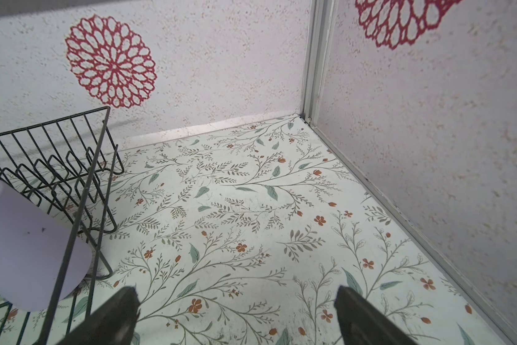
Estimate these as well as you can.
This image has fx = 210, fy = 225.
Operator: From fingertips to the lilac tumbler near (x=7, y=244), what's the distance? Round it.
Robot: 24cm.
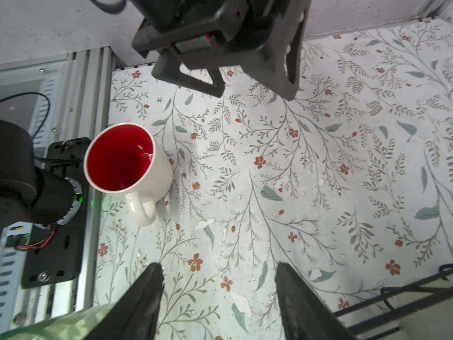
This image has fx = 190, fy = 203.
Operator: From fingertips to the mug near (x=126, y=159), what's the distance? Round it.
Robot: 24cm.
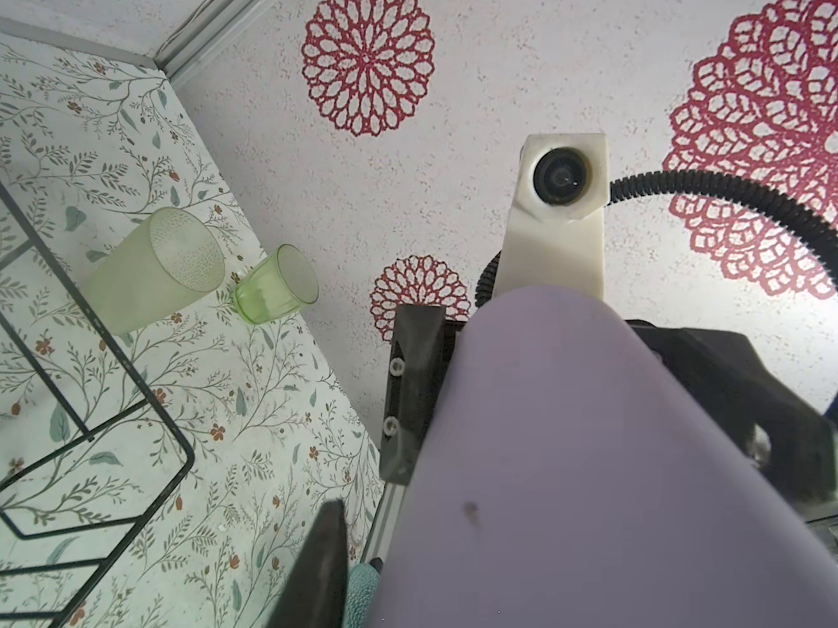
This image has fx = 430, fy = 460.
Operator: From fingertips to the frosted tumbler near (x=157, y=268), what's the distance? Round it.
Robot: 31cm.
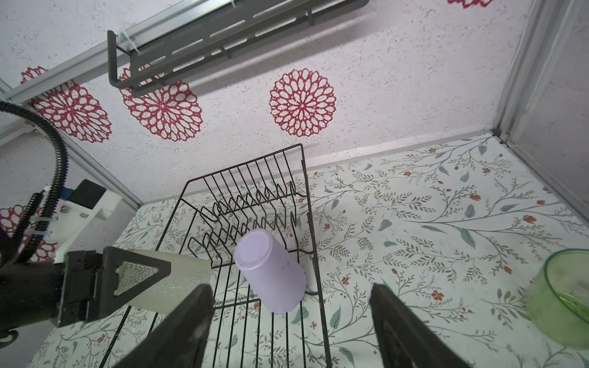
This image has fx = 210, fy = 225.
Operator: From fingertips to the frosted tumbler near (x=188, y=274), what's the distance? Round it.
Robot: 28cm.
